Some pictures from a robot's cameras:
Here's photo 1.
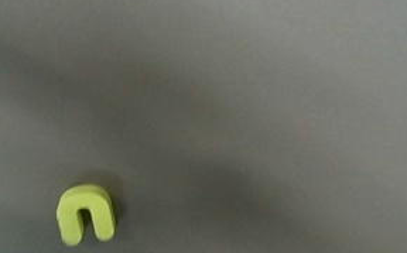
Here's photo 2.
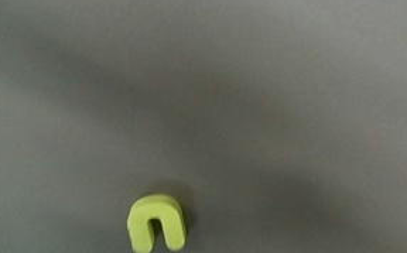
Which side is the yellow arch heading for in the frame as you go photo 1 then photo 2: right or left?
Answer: Right.
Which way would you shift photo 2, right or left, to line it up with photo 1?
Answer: Left.
